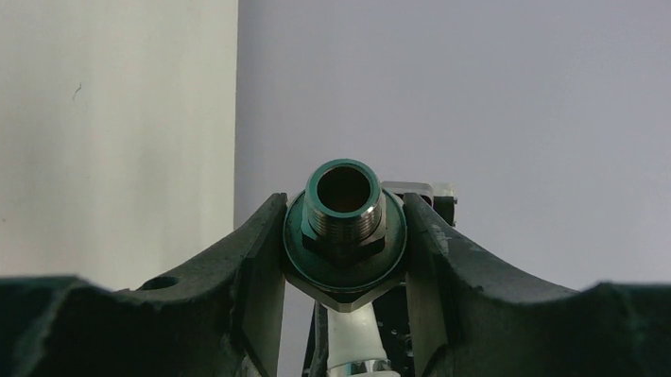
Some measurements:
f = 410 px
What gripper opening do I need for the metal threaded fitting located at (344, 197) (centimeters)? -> 2.2 centimeters or so.
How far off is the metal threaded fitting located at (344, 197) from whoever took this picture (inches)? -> Roughly 4.9 inches from the viewpoint.
